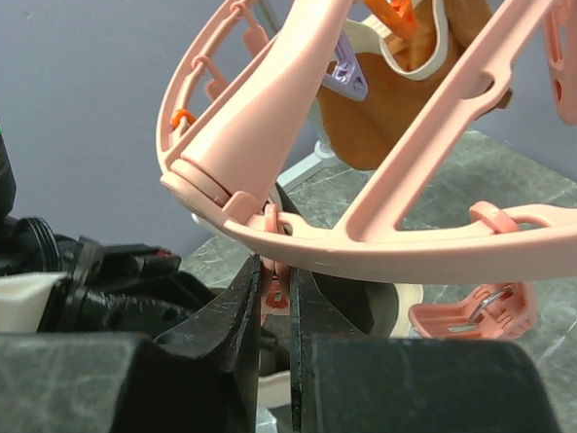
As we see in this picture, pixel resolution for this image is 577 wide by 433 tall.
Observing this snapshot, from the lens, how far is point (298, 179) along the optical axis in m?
0.68

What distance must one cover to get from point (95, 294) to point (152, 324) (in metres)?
0.03

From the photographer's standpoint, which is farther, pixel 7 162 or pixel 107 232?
pixel 107 232

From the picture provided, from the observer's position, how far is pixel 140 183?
606mm

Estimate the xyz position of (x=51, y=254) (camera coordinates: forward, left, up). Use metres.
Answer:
(0.202, 0.126, -0.020)

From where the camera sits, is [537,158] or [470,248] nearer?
[470,248]

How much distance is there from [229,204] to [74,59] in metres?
0.46

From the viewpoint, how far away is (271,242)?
4.50 inches

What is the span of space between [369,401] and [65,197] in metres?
0.63

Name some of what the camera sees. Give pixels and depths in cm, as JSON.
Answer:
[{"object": "small pink clip", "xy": [276, 281], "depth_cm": 14.6}]

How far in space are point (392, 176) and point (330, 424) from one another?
9.1 centimetres

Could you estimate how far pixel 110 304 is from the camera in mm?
171

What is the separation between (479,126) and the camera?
58.9 centimetres

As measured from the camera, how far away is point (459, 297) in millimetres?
459

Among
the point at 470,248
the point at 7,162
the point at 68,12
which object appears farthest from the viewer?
the point at 68,12

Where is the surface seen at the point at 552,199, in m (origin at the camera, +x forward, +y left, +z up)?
(0.481, -0.336, 0.021)

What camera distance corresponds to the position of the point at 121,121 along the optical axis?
1.769 ft

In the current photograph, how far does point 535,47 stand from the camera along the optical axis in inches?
16.93
